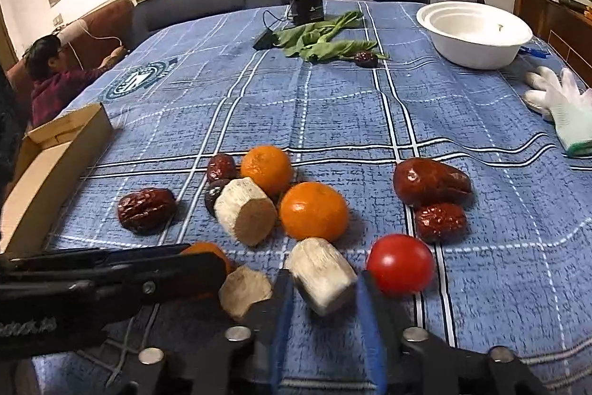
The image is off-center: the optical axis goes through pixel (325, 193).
Query: Write the position of the date relative to the camera as x, y, z, in centimetres, using the axes x right, y down, z forward.
Result: (5.0, -15.9, 29.2)
